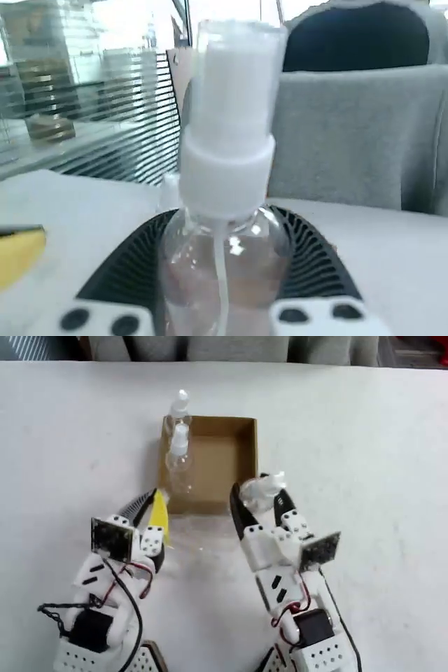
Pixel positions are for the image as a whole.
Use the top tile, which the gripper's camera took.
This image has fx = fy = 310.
[INFO] the surface at (x=346, y=92) z-depth (metres): 0.402
[INFO] camera depth of the held bottle at (x=224, y=259) (metres): 0.092
[INFO] the surface at (x=408, y=258) depth (metres): 0.355
